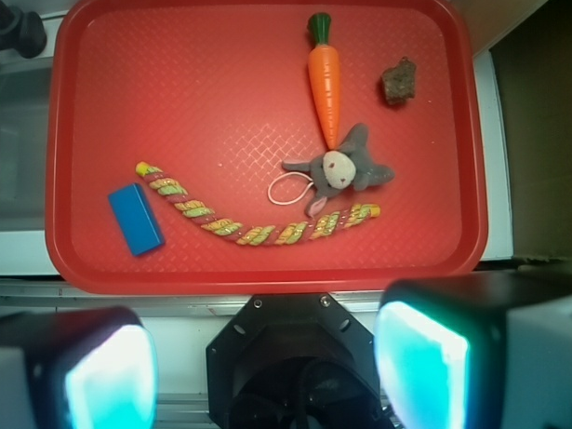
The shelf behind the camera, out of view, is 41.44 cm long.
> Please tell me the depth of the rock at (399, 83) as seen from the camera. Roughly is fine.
28 centimeters.
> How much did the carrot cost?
I can't tell its price from a photo.
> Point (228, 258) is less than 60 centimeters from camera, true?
Yes.
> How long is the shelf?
41.44 cm
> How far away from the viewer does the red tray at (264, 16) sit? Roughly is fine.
30 centimeters.
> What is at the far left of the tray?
A blue rectangular block
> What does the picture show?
A red tray holding a toy carrot, a grey plush animal, a twisted multicoloured rope, a blue block and a small brown chunk, with a black gripper at the bottom edge.
